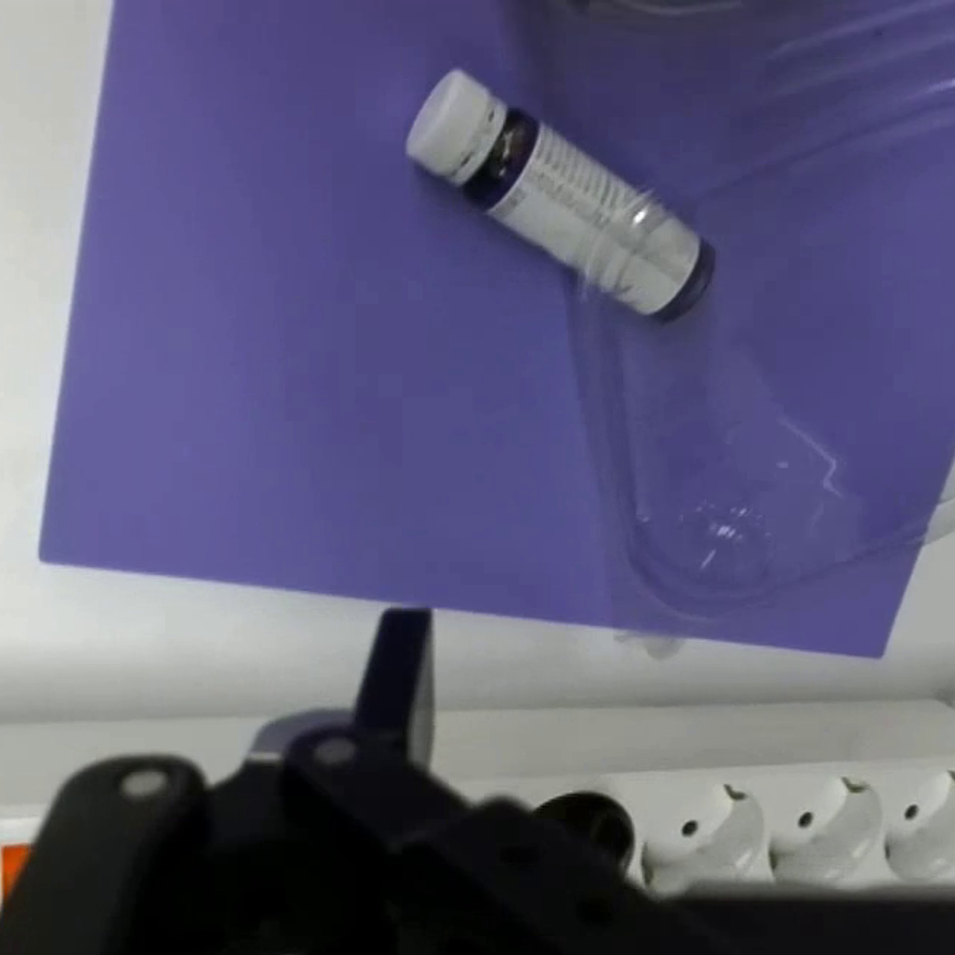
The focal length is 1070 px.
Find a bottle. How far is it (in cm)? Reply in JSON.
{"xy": [522, 173], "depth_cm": 24.5}
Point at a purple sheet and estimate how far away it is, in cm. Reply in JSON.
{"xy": [321, 440], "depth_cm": 27.1}
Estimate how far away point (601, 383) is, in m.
0.29
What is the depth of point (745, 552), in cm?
33.3
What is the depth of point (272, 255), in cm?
25.2
